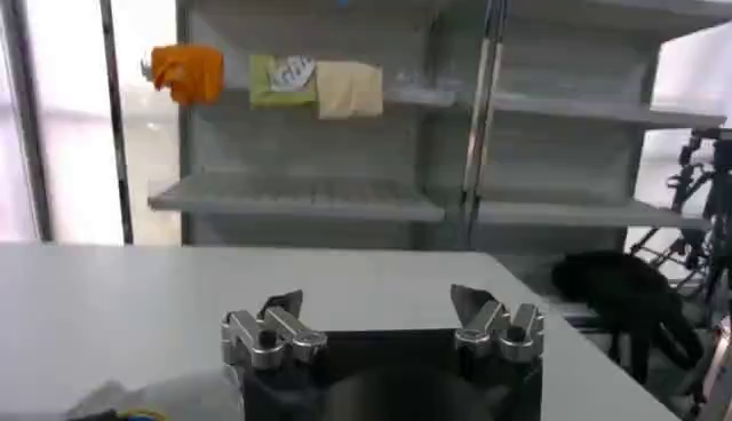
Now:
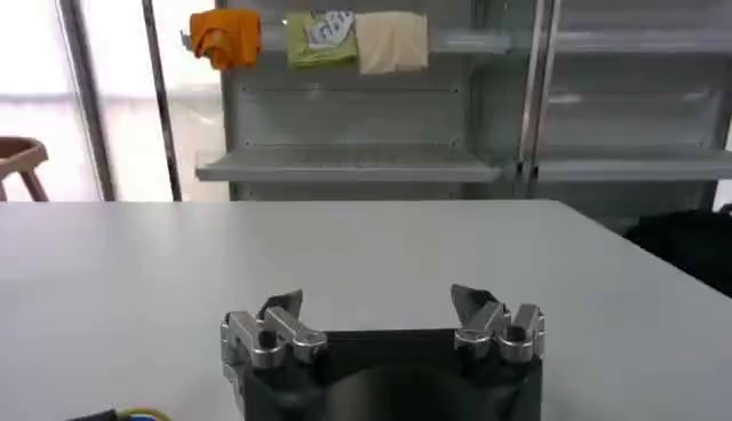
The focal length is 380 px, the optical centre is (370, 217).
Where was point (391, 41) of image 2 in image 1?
[349, 89]
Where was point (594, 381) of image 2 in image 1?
out of view
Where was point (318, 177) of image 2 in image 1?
[274, 211]
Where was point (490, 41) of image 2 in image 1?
[438, 96]
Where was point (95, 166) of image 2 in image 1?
[30, 183]
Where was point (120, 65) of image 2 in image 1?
[68, 81]
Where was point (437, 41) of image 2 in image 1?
[391, 92]
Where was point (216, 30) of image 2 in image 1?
[179, 65]
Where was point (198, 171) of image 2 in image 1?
[151, 199]
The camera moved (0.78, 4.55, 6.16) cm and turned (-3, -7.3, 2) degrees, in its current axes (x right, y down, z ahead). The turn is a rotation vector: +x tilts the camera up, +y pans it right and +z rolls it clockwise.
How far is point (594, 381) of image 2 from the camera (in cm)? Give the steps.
In image 1: out of view, so can't triangulate
Estimated depth: about 23.2 cm
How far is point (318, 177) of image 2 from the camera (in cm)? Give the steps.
In image 1: (274, 211)
Lens distortion: small
Without the rotation = (274, 211) rotated by (3, 7.3, -2) degrees = (324, 194)
Parallax in y = 194 - 177 = 17 px
Pixels from centre = 194 - 217 = -23 px
Depth = (focal length * move down - pixels from centre * move ahead) / parallax = (380 * 4.55 - (-23) * 6.16) / 17 = (1729 - (-141.68)) / 17 = 1870.68 / 17 = 110.0 cm
